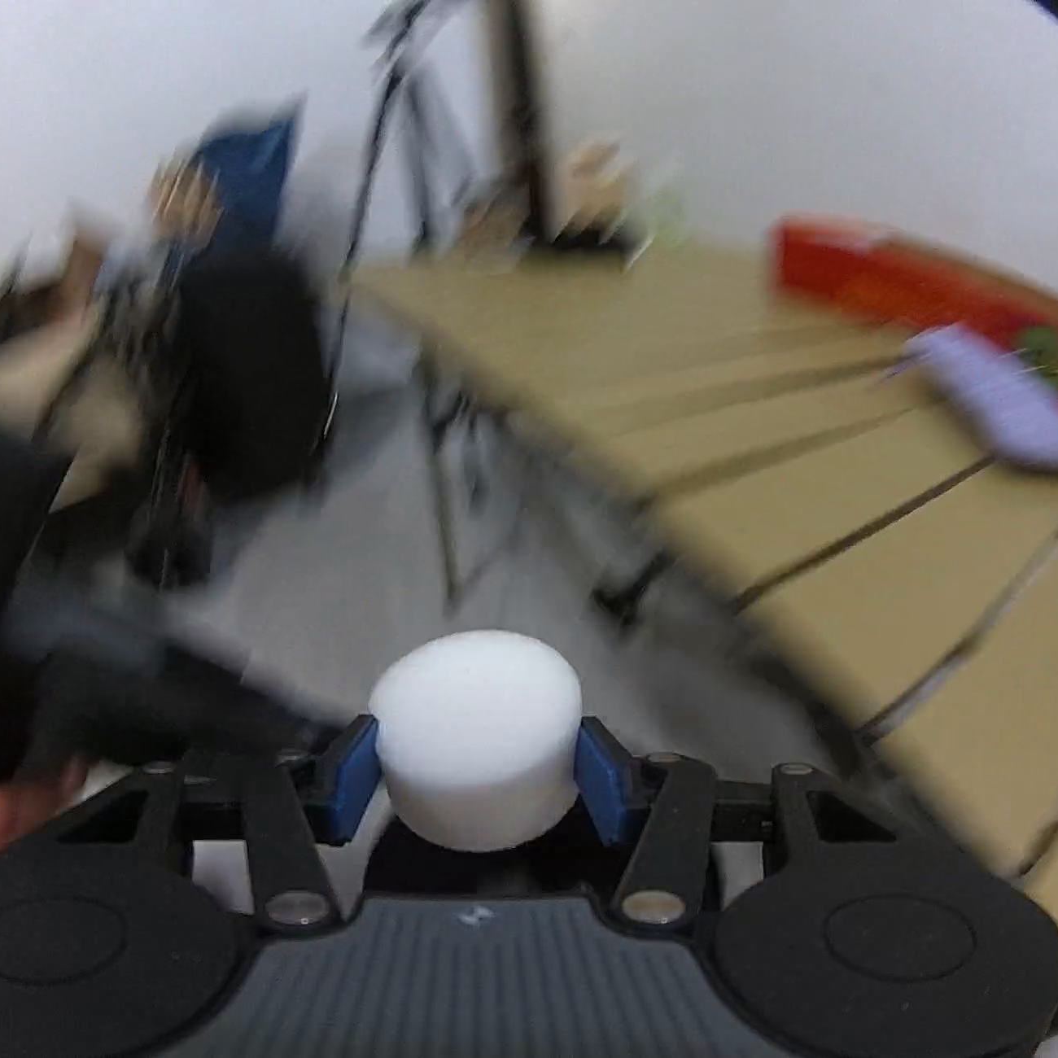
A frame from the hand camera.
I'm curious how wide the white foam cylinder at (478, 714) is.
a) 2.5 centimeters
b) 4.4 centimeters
b
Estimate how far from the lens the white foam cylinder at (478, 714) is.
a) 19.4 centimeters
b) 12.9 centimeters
b
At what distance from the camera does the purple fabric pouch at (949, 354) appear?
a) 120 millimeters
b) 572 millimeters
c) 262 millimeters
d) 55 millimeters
c
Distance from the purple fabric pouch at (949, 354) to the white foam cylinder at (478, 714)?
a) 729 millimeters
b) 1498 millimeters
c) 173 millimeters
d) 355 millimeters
d
